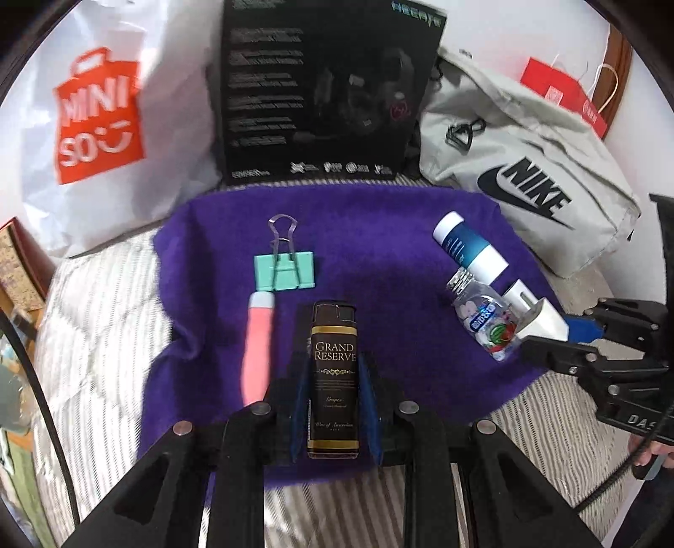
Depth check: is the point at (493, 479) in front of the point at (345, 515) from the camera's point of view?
yes
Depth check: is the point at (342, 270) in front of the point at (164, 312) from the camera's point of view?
no
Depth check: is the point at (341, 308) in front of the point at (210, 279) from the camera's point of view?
yes
